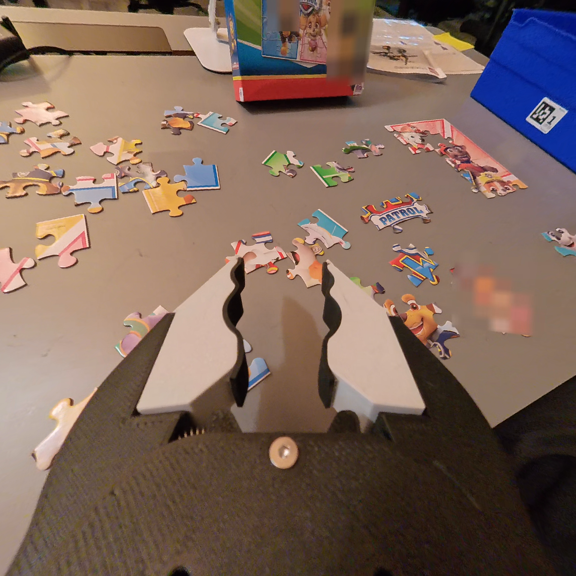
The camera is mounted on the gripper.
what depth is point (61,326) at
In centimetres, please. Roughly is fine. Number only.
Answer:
16
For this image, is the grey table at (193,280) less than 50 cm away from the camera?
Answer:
Yes.
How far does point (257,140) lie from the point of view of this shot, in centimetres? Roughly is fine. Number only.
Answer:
29
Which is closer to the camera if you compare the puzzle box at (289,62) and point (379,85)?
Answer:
puzzle box at (289,62)
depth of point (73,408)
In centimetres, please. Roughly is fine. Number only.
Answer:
14
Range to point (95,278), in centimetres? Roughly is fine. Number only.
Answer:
18
